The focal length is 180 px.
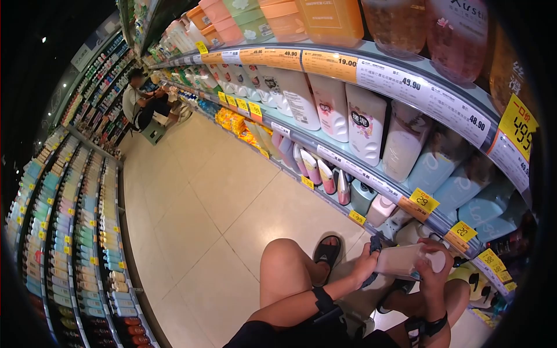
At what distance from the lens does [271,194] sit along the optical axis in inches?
40.85

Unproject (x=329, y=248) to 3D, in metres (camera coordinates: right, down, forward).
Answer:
(0.270, 0.345, 0.739)

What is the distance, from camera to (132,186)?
6.458 feet

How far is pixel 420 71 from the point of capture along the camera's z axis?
116mm

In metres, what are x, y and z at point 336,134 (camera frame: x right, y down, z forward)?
(0.173, -0.102, 0.443)

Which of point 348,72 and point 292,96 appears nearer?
point 348,72

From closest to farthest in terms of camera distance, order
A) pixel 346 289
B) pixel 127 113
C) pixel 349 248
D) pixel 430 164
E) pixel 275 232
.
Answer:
pixel 430 164 < pixel 346 289 < pixel 349 248 < pixel 275 232 < pixel 127 113

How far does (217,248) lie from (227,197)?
340 millimetres

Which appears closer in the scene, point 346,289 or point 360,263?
point 346,289

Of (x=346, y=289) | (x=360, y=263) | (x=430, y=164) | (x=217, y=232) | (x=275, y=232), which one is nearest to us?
(x=430, y=164)

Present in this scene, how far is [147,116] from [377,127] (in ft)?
7.87

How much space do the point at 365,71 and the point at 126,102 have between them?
93.40 inches

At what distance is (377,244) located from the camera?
0.38 meters

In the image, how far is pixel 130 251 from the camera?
1.29 meters

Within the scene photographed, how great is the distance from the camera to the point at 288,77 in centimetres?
38.6

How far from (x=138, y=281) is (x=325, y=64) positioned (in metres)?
2.01

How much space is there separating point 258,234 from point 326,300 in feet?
2.29

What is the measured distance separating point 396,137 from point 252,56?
1.033ft

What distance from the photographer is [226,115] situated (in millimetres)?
1149

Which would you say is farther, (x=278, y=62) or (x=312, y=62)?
(x=278, y=62)

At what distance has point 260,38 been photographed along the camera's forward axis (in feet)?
0.91

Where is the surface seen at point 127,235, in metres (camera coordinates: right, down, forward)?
(-1.633, 0.711, 1.452)

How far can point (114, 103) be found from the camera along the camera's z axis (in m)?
3.10
